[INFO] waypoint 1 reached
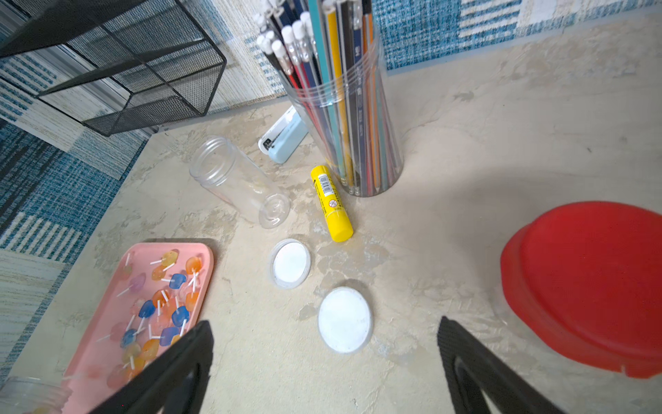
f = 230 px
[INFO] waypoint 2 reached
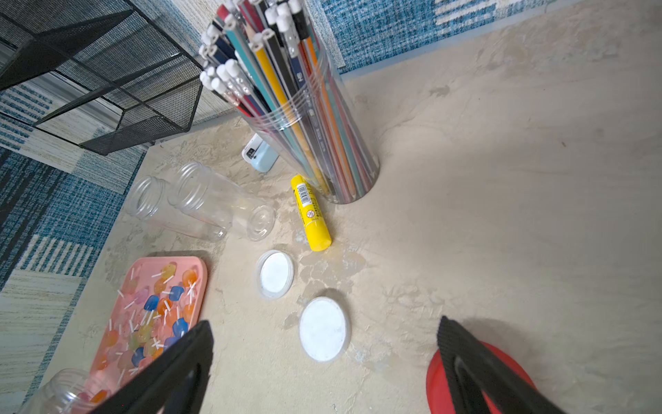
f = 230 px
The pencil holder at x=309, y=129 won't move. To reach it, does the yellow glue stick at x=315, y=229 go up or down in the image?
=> up
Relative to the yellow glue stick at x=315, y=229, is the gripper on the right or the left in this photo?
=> right
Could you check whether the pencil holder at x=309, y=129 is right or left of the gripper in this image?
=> left
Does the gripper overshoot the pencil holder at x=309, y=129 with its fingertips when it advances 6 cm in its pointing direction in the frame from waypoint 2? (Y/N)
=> N
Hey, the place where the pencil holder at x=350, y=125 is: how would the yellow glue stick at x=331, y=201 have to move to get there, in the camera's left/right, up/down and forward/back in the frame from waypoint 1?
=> right: 1.5 cm / up: 6.1 cm / back: 7.2 cm
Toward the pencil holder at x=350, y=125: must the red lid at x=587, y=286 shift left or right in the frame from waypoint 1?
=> left
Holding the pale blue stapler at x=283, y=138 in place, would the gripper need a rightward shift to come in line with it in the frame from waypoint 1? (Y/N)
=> N
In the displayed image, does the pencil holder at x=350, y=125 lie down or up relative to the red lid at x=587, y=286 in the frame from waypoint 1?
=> up
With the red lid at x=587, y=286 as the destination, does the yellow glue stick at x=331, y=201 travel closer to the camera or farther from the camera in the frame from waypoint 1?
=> closer
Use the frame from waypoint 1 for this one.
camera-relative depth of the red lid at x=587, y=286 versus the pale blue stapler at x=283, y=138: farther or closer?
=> closer
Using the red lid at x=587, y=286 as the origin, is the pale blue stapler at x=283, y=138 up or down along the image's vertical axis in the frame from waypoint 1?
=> up
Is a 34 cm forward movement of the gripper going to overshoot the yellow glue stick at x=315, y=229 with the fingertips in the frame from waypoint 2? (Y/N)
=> Y
